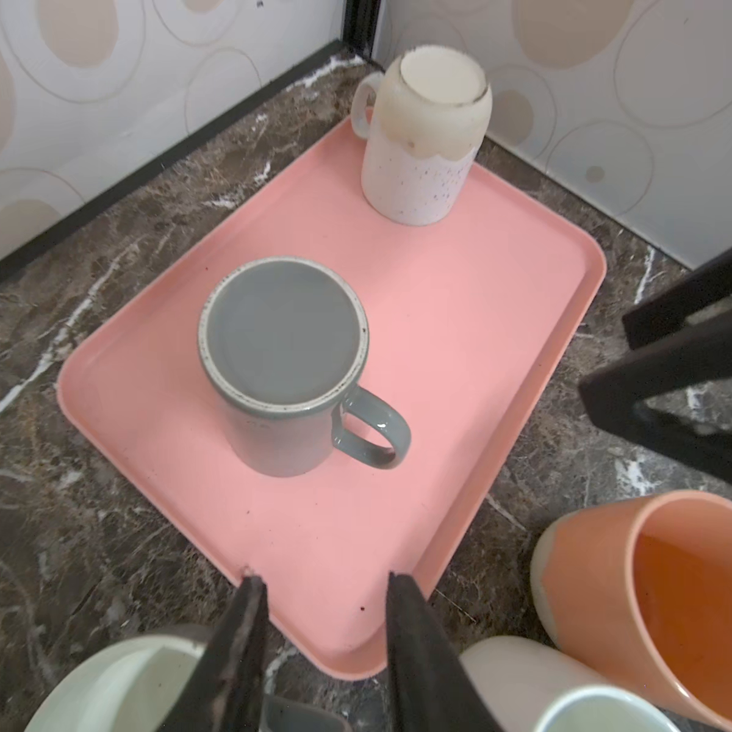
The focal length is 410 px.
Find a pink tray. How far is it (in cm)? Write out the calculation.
Location: (476, 291)
Edge pixels: (194, 543), (535, 201)
Size in pixels = √((535 − 194)² + (543 − 201)²) = 483 px
Actual size ≈ 38.1 cm
Depth = focal length × actual size ÷ size in pixels = 410 × 38.1 ÷ 483 = 32.3 cm
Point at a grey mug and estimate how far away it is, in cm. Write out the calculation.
Location: (281, 324)
Edge pixels: (223, 402), (367, 347)
Size in pixels = √((367 − 223)² + (402 − 347)²) = 154 px
Actual size ≈ 6.5 cm
Depth = focal length × actual size ÷ size in pixels = 410 × 6.5 ÷ 154 = 17.3 cm
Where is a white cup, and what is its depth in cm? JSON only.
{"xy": [541, 692], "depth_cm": 16.9}
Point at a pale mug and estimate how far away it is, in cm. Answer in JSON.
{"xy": [424, 130], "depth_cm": 29.0}
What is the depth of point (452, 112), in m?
0.283
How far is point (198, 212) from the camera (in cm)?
35.1
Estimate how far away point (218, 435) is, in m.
0.274
